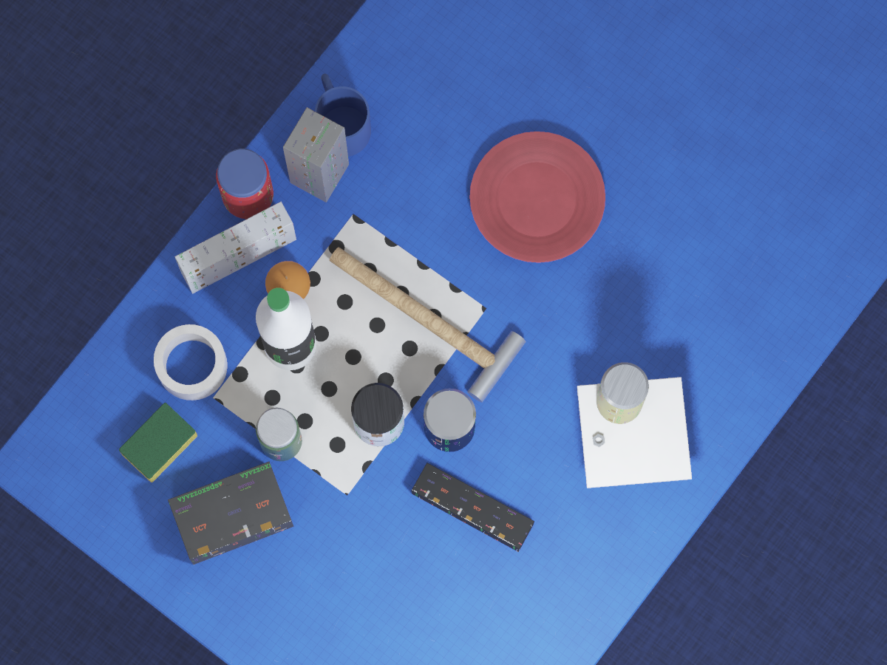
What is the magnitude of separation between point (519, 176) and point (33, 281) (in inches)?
49.93

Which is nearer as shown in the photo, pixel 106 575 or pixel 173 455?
pixel 173 455

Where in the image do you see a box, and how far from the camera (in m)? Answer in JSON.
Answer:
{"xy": [230, 513], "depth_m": 3.807}

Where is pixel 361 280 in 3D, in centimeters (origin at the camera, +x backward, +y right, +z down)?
(-392.1, -11.9, -7.6)

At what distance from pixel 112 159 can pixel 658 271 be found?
4.527 feet

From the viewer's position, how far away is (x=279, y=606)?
3.840m

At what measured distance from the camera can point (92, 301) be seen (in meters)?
4.886

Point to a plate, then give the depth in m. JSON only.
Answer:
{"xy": [537, 196], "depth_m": 3.965}

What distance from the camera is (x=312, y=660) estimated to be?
3824 mm

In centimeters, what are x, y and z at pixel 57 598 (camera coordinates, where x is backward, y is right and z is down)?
(-477.1, -68.7, 47.2)

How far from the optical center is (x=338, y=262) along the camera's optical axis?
12.873 ft

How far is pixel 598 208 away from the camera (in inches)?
155.44

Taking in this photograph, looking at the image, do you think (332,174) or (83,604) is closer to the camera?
(332,174)

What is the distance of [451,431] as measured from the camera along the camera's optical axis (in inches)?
148.93

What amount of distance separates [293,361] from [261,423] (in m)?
0.124

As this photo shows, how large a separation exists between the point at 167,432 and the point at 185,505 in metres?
0.115

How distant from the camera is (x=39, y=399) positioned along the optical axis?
15.904ft

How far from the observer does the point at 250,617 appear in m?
3.837
